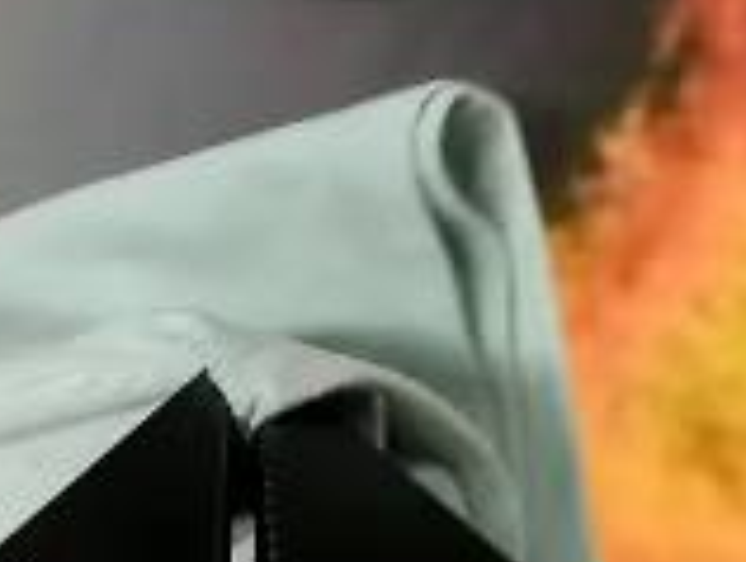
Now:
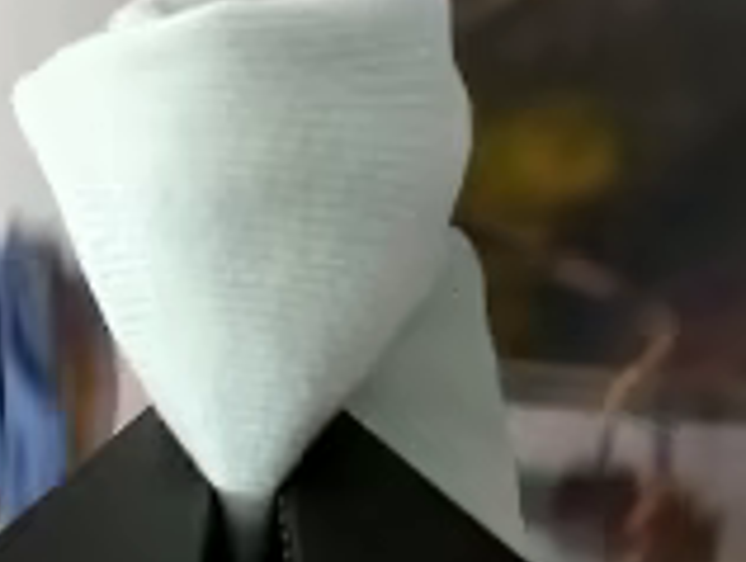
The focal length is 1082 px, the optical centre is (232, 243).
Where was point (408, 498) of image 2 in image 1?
on the gripper
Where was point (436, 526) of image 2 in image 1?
on the gripper
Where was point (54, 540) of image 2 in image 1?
on the gripper
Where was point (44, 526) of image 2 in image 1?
on the gripper
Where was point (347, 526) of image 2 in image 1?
on the gripper
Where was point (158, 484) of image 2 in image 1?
on the gripper
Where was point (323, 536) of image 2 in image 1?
on the gripper
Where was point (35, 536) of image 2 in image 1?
on the gripper
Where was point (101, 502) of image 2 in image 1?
on the gripper
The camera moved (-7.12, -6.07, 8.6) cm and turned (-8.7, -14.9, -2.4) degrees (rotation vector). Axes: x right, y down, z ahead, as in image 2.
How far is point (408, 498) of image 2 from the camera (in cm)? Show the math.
Same point in image 1: it moves with the camera, so can't triangulate
Depth ≈ 13.8 cm
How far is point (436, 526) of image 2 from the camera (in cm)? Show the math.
Same point in image 1: it moves with the camera, so can't triangulate
Depth ≈ 13.1 cm
